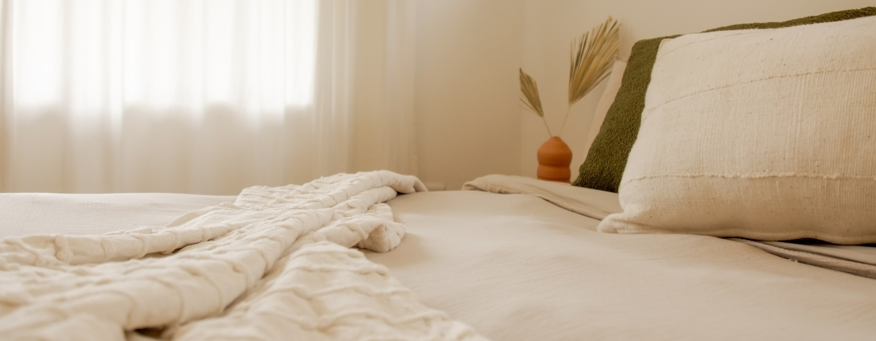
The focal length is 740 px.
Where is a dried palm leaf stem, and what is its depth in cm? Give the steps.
Location: (591, 61)
Edges: (558, 135), (611, 19)
Apparent span = √((611 - 558)² + (135 - 19)²) = 128 px
Actual span ≈ 46.7 cm
Depth = focal length × actual span / apparent span = 740 × 46.7 / 128 = 270.0 cm
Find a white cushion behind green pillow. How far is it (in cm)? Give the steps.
Location: (605, 102)
Edges: (583, 157), (623, 58)
Apparent span = √((623 - 583)² + (157 - 58)²) = 107 px
Actual span ≈ 33.2 cm
Depth = focal length × actual span / apparent span = 740 × 33.2 / 107 = 229.6 cm
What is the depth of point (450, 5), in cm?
338.8
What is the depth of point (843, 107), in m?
1.246
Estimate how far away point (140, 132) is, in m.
2.803
